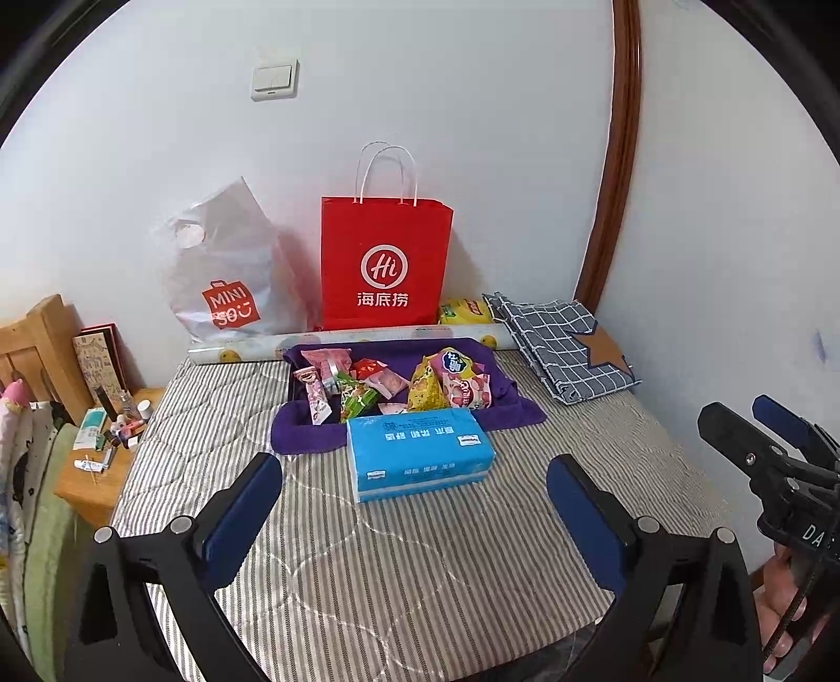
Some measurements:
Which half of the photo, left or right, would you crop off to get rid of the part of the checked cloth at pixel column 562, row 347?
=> right
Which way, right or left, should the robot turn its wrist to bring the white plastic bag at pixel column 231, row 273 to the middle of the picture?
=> left
